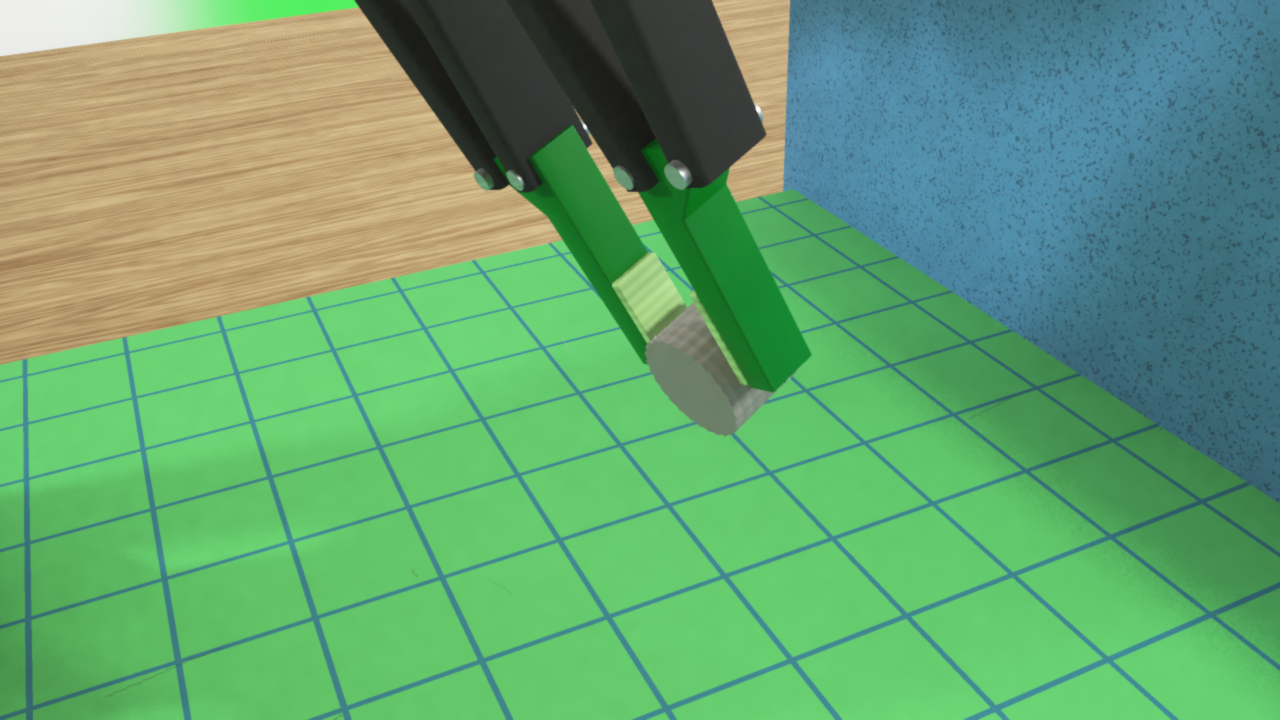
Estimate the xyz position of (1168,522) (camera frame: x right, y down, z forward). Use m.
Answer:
(0.196, 0.060, 0.428)

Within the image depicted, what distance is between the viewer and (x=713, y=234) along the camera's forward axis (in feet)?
0.64

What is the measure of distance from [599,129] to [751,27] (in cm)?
401.8

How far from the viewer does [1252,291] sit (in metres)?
0.42

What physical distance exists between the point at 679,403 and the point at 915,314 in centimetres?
35.8

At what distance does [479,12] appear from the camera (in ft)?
0.68

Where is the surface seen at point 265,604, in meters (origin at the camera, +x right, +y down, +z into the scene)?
(-0.132, 0.086, 0.405)

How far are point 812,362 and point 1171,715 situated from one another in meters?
0.23

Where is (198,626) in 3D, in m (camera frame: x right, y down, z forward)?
(-0.152, 0.092, 0.397)

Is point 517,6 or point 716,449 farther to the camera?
point 716,449

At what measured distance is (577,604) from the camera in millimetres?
400

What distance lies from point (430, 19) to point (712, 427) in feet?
0.31

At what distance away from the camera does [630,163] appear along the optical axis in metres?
0.19

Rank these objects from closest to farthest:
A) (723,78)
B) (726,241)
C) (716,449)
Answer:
(723,78) → (726,241) → (716,449)

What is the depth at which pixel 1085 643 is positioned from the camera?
0.38 meters

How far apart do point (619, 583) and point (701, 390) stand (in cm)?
20.0

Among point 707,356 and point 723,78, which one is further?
point 707,356

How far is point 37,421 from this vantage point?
20.08 inches

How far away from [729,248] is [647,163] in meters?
0.02

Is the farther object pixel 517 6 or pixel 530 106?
pixel 530 106

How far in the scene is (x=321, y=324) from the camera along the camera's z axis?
0.58m

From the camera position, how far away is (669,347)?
0.724ft

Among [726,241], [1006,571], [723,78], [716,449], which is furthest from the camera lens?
[716,449]
